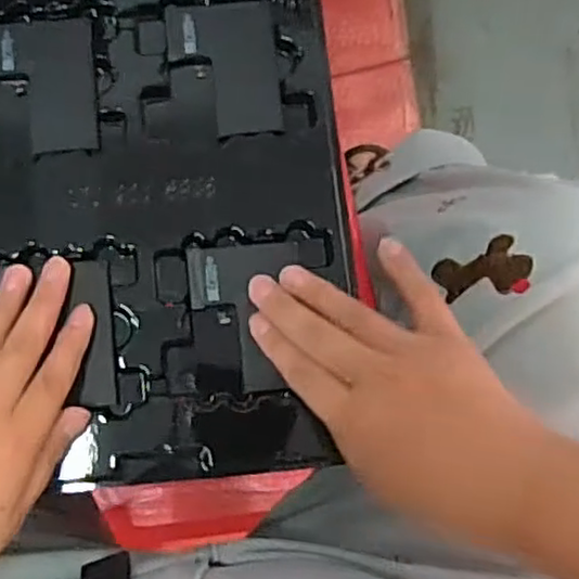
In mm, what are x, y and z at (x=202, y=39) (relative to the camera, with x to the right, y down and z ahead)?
(-50, -141, 403)

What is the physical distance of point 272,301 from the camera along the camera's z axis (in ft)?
1.238

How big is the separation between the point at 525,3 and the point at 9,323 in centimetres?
102.8

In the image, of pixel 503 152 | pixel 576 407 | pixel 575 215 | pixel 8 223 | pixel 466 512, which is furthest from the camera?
pixel 503 152

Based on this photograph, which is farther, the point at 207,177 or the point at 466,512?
the point at 207,177

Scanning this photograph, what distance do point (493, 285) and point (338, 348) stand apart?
150 millimetres

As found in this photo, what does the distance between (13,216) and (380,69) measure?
31.52 inches

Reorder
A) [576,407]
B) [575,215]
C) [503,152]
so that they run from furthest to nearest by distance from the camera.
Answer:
[503,152], [575,215], [576,407]

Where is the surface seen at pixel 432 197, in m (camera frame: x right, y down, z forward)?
(0.100, -0.067, 0.543)

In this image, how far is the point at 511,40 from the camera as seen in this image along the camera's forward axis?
1.139m

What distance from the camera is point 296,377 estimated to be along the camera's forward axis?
1.151 feet

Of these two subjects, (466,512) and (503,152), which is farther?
(503,152)

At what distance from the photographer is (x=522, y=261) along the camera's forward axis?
451 millimetres

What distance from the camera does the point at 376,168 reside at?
2.167 feet

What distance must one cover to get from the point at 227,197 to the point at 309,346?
94mm

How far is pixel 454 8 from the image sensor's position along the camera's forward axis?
1144mm

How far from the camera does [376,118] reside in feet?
3.401

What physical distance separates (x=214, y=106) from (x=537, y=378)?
23.3 cm

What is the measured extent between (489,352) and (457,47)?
83.9 cm

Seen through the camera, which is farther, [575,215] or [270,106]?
[575,215]

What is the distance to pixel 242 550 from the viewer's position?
1.246ft

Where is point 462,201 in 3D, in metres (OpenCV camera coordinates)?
(0.116, -0.062, 0.520)

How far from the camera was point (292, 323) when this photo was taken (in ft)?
1.198
